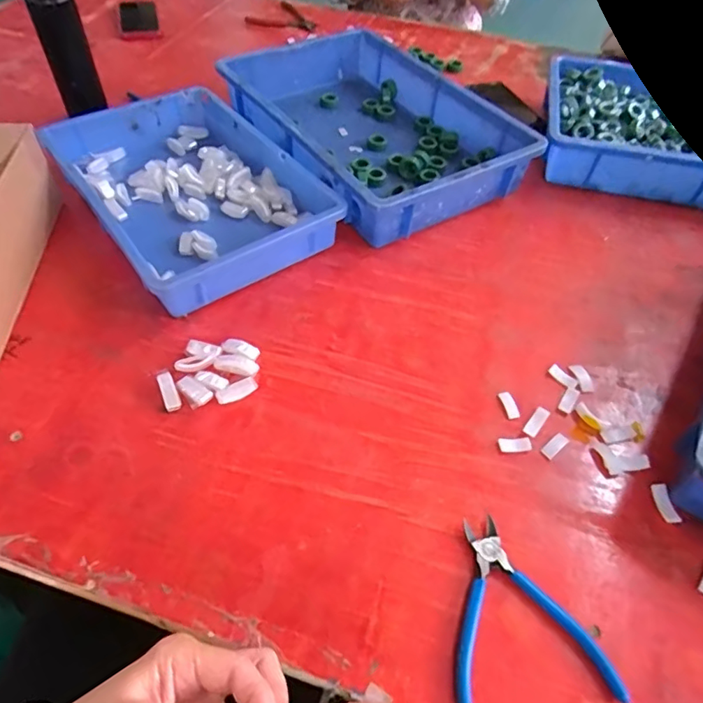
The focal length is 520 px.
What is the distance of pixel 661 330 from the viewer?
0.594 m

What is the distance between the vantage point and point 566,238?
698 mm

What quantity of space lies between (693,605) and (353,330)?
0.383 meters

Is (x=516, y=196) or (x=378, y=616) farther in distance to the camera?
(x=516, y=196)

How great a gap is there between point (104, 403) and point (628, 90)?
0.907 meters

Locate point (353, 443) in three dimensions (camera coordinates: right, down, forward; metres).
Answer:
(0.002, 0.086, 0.482)

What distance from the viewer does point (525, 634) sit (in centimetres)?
39.0

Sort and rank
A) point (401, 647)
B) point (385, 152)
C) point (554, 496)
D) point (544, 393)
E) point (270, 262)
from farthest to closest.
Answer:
1. point (385, 152)
2. point (270, 262)
3. point (544, 393)
4. point (554, 496)
5. point (401, 647)

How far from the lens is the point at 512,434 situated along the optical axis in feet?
1.613

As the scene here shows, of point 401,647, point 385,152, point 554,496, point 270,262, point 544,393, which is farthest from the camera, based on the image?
point 385,152

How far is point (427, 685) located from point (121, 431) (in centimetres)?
32.8

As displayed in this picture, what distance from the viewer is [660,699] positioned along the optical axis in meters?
0.367

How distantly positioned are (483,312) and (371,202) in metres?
0.179

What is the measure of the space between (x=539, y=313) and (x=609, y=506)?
23.2 cm

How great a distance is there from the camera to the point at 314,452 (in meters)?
0.473

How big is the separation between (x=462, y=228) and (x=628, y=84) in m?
0.438

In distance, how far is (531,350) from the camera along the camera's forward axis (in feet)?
1.842

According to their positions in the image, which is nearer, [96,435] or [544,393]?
[96,435]

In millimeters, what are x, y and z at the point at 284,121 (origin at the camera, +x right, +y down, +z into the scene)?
(-92, -315, 709)

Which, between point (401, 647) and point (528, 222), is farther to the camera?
point (528, 222)

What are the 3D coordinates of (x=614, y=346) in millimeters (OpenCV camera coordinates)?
(292, -5, 576)

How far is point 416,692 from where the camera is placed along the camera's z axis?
1.184 ft

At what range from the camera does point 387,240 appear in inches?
25.65
